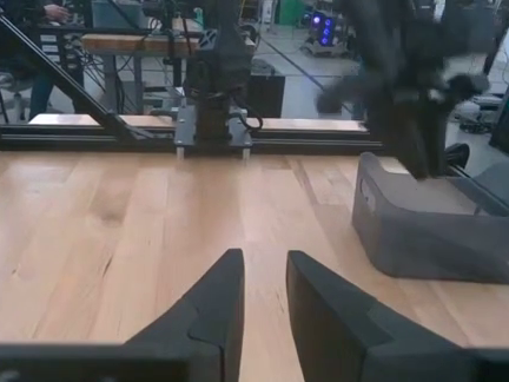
[request] Would the grey bin @ (486, 229) remain out ahead of the end effector after it moves 500 mm forward?
[reply] No
[request] Must the jaws be moved left so they line up with the grey bin @ (486, 229)?
[reply] No
